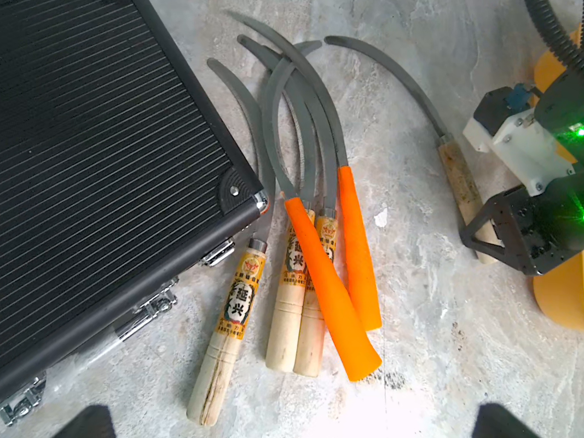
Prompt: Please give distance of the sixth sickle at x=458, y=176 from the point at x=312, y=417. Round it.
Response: 27 cm.

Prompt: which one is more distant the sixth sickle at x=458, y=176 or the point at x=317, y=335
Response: The sixth sickle at x=458, y=176.

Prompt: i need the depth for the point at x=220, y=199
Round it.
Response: 25 cm.

